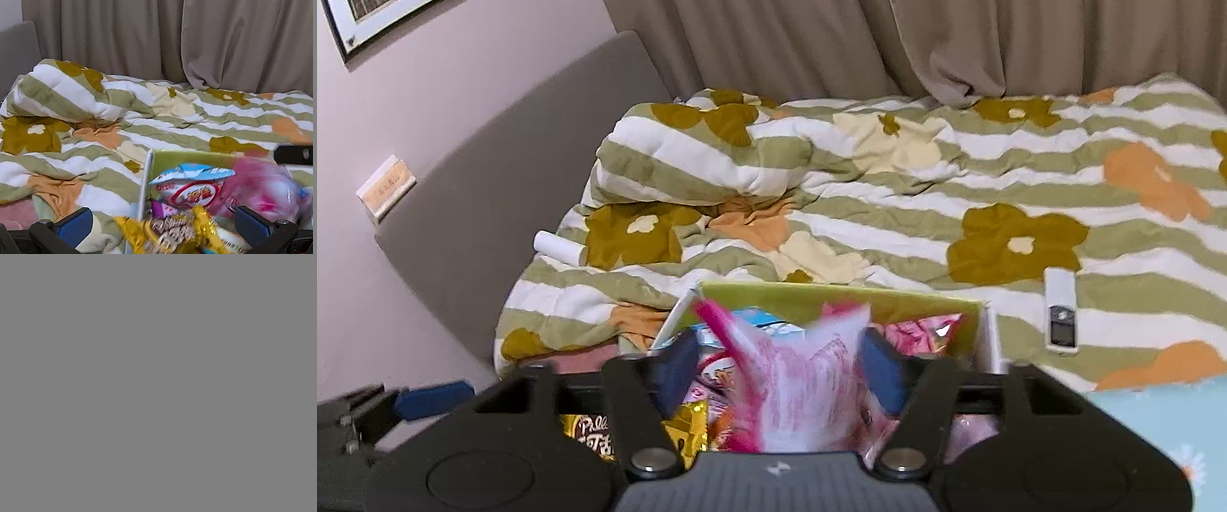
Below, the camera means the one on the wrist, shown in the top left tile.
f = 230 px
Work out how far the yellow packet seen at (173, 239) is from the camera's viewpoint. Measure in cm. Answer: Around 18.4 centimeters
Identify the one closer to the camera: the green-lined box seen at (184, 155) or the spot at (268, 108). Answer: The green-lined box seen at (184, 155)
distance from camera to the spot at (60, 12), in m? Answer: Around 1.187 meters
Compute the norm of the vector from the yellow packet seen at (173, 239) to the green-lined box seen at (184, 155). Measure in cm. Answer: Around 19.0 centimeters
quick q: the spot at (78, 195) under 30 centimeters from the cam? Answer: No
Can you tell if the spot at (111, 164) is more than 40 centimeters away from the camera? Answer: Yes
